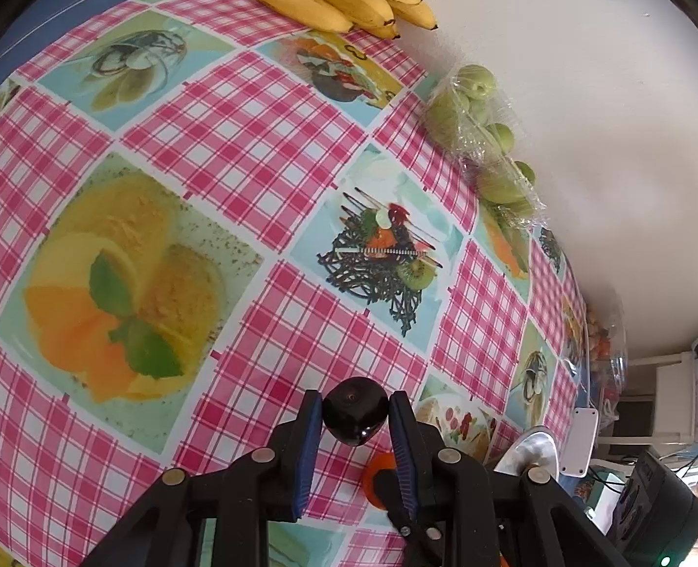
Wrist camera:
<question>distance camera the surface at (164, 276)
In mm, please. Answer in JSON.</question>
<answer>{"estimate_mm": 125}</answer>
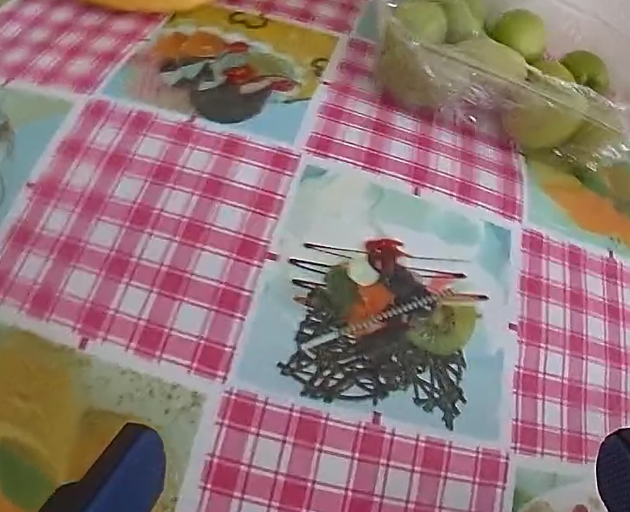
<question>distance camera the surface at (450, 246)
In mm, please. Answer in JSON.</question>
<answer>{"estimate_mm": 252}</answer>
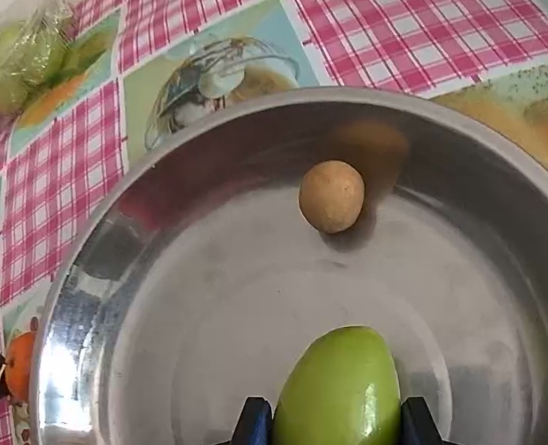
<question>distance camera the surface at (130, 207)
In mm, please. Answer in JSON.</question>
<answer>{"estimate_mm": 183}</answer>
